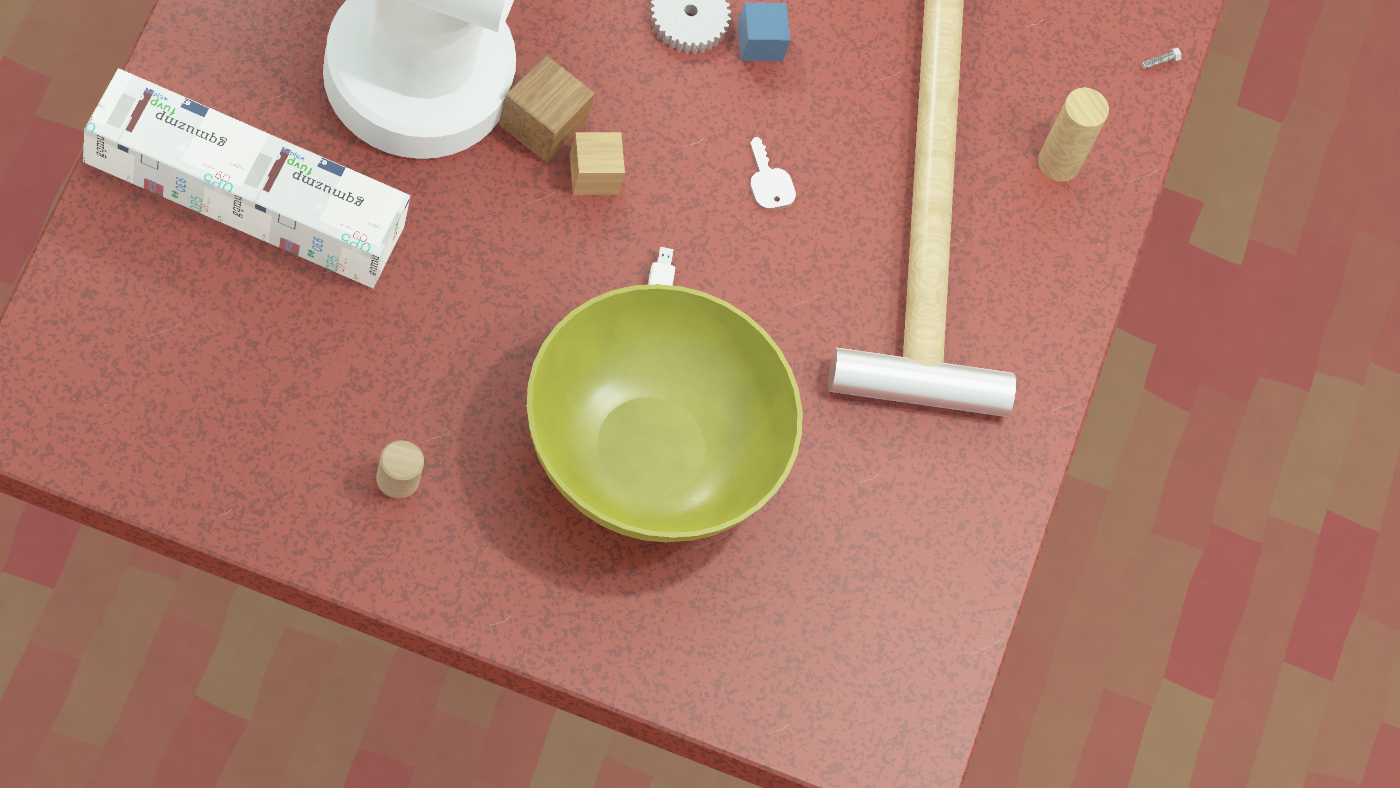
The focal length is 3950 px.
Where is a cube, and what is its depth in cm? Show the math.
Pixel: (597, 163)
Edges: (597, 132), (597, 194)
Apparent size = 194 - 132 = 62 px
True size ≈ 3.8 cm
Distance from the camera = focal length * true size / apparent size = 3950 * 3.8 / 62 = 242.1 cm
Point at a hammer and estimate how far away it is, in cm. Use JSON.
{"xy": [929, 254], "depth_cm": 240.9}
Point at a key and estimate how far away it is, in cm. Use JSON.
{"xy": [769, 182], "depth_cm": 243.7}
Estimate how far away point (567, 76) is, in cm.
240.5
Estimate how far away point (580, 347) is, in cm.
233.9
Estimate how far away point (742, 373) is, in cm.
235.2
